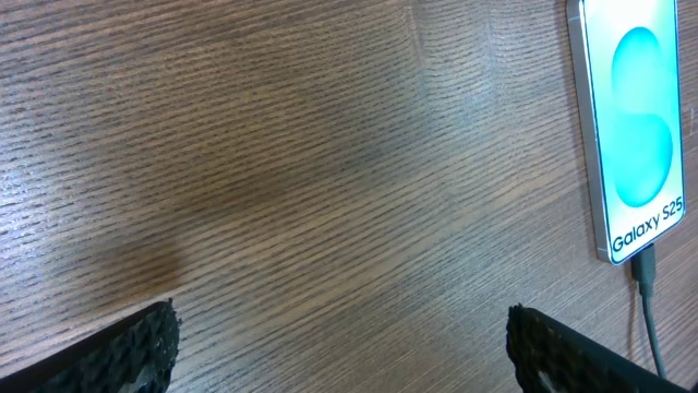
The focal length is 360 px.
[request] Please give the horizontal and the vertical move that line up the jaws with the phone near column 624, row 33.
[reply] Approximately 13.3 cm to the right and 6.9 cm up.
[request] Is the gripper going to be short of the phone near column 624, row 33 even after moving 28 cm in the direction it points? Reply YES or NO.
[reply] NO
